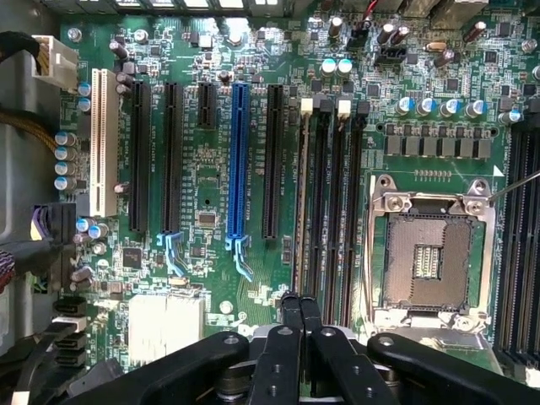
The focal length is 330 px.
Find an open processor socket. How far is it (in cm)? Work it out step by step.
Position in the image: (429, 253)
Edges: (426, 327), (431, 193)
Size in the image = √((431 - 426)² + (327 - 193)²) = 134 px
True size ≈ 8.1 cm
Distance = focal length × true size / size in the image = 330 × 8.1 / 134 = 19.9 cm
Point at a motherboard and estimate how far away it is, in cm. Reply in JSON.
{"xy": [211, 168], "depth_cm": 20.6}
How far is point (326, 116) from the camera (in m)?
0.191
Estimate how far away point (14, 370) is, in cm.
20.9
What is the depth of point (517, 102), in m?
0.194
